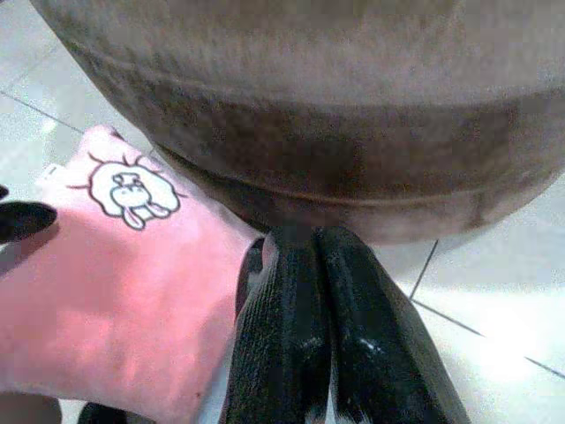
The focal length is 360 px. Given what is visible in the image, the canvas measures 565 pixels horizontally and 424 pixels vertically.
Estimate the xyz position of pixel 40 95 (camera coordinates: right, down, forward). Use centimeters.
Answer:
(-61.6, -29.1, 89.1)

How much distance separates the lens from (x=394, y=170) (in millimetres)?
301

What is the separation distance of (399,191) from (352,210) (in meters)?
0.066

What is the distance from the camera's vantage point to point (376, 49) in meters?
0.227

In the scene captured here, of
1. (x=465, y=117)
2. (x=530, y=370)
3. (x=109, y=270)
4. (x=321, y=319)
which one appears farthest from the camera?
(x=530, y=370)

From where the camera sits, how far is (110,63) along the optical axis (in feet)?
1.051

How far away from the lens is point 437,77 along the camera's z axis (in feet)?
0.747

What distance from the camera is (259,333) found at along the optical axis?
60 millimetres

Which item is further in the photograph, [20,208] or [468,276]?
[468,276]

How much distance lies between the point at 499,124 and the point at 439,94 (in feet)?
0.190

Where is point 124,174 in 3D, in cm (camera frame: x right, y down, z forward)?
(-15.9, -3.6, 35.2)

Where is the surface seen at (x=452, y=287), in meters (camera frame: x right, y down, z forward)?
(0.252, 0.115, 0.532)

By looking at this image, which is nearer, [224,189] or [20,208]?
[20,208]

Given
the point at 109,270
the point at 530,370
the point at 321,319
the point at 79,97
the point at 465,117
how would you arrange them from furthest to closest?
the point at 79,97, the point at 530,370, the point at 109,270, the point at 465,117, the point at 321,319

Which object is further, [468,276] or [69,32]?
[468,276]

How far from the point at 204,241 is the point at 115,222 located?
3.34 inches

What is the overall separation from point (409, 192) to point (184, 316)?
0.787ft

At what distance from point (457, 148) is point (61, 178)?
0.348m

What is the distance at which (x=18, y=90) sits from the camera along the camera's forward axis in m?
0.914

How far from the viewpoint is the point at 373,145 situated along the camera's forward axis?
0.276m

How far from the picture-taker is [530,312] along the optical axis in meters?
0.501

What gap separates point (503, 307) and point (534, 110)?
1.194 feet

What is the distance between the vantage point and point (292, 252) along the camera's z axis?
7.3 centimetres
